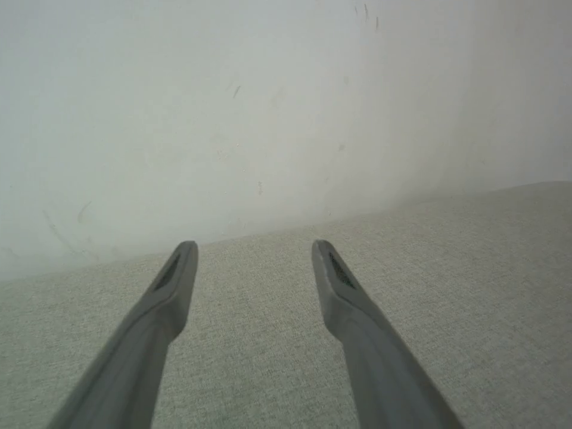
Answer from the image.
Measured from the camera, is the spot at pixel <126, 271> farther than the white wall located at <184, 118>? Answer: no
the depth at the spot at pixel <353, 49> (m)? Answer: 0.361 meters
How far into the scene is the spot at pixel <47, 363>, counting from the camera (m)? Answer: 0.165 meters
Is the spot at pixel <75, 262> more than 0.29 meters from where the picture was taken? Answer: yes
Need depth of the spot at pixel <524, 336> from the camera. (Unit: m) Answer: 0.180 meters
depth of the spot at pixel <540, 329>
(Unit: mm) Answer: 184 millimeters
